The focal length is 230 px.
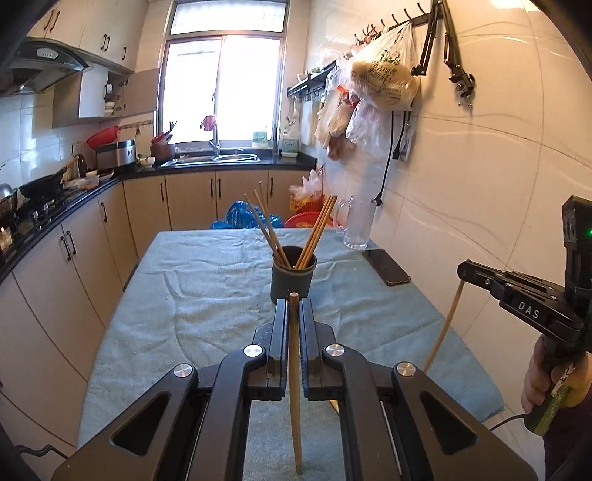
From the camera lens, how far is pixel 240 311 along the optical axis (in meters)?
0.41

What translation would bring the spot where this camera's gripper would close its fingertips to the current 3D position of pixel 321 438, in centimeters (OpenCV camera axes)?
(3.6, 21.4, 8.5)

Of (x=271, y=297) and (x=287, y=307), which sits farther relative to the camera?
(x=271, y=297)

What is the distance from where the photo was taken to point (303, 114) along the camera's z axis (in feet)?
5.50

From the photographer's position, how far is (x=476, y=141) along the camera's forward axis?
401 mm

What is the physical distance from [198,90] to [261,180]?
116.5cm

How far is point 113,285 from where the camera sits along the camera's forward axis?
1131mm

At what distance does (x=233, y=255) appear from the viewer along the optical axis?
0.59m

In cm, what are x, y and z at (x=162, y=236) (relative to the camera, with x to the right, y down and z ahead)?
(-41.3, -3.1, 63.2)

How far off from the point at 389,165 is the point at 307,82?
3.068ft

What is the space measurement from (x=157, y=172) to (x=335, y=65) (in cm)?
129.4

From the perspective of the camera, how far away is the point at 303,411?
9.93 inches

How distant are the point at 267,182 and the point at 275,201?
0.15 m

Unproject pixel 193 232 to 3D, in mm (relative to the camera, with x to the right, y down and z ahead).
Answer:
(-320, -44, 675)

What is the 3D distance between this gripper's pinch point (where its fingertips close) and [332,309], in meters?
0.34

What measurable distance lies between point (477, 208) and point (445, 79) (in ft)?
1.33

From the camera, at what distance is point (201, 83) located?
1568mm

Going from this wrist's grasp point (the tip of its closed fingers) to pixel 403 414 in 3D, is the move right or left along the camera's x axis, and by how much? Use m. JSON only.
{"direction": "right", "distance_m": 0.034}

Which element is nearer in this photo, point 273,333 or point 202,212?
point 273,333

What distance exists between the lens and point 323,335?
95 millimetres

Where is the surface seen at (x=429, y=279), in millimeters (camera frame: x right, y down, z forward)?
(433, 105, 634)

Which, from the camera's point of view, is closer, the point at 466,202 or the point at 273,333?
the point at 273,333

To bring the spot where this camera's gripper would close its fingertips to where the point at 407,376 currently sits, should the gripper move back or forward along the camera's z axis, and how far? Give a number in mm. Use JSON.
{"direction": "back", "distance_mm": 71}

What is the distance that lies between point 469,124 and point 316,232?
526mm

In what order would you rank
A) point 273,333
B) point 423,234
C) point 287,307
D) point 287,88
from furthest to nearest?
point 287,88, point 423,234, point 287,307, point 273,333

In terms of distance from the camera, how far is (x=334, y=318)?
0.42 meters

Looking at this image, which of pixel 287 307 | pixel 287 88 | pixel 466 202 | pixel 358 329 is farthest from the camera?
pixel 287 88
